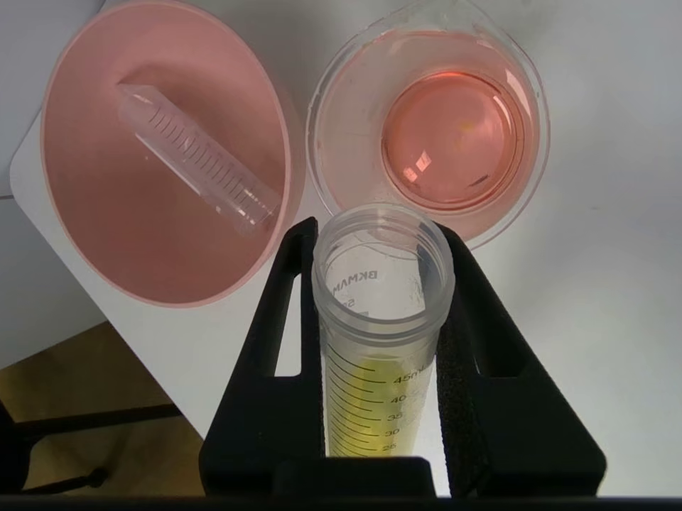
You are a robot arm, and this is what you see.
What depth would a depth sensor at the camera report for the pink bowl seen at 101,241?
10.2 inches
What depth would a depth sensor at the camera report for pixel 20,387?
63.6 inches
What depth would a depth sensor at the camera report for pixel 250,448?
2.7 inches
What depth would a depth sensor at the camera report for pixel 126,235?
10.6 inches
